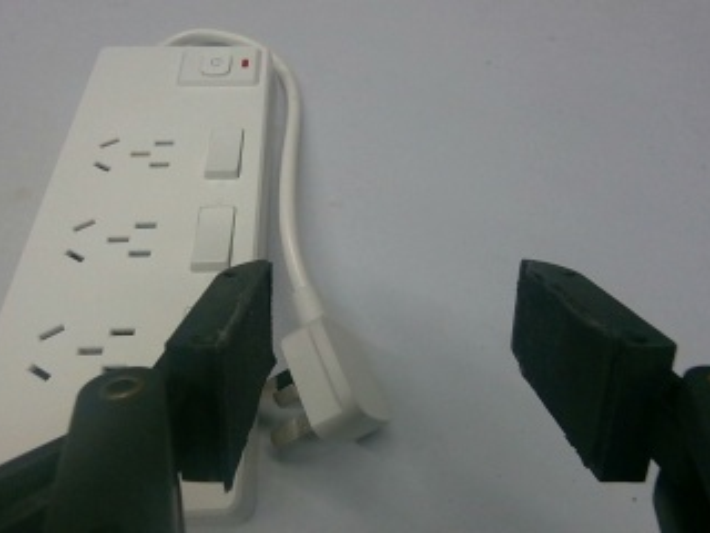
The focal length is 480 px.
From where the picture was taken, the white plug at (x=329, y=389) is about 143 mm away.
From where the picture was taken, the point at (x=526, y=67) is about 285 mm away.
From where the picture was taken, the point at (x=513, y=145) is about 250 mm away.
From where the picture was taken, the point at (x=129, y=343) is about 158 mm away.
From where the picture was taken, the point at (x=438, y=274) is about 207 mm away.
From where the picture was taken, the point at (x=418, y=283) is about 204 mm away.
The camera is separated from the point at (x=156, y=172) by 197 mm.
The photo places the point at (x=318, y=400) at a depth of 143 mm.
